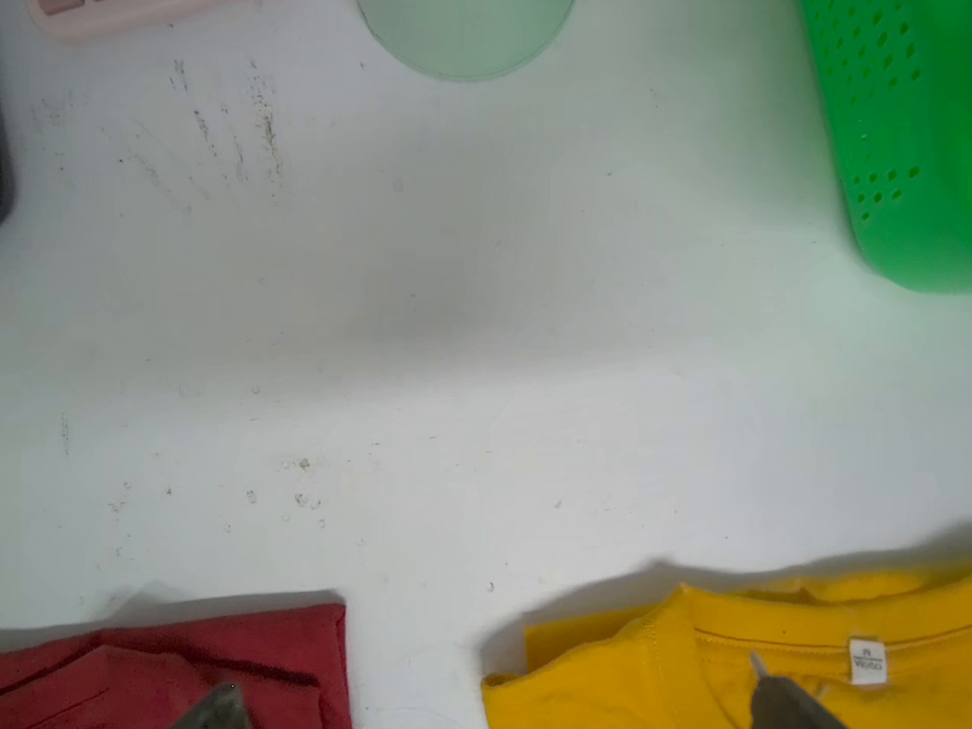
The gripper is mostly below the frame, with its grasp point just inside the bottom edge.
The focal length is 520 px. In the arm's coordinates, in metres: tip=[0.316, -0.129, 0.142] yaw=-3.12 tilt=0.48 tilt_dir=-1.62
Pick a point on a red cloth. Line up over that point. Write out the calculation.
Red cloth: at (54, 710)
Where the gripper would land: (494, 534)
Error right in the picture ≈ -0.184 m
Error up in the picture ≈ -0.065 m
Picture right, in the arm's axes = (cos(yaw), sin(yaw)) = (cos(-3.12), sin(-3.12)) = (-1.000, -0.022)
Picture up, in the arm's axes = (-sin(yaw), cos(yaw)) = (0.022, -1.000)
Move = error right × picture right + error up × picture up = -0.184 × (-1.000, -0.022) + (-0.065) × (0.022, -1.000) = (0.183, 0.069) m
Target = tip + move = (0.316, -0.129) + (0.183, 0.069) = (0.499, -0.060) m
Length of the move = √(0.183² + 0.069²) = 0.196 m
Lined up to begin with (within 0.02 m)? 0.196 ≥ 0.02, so no
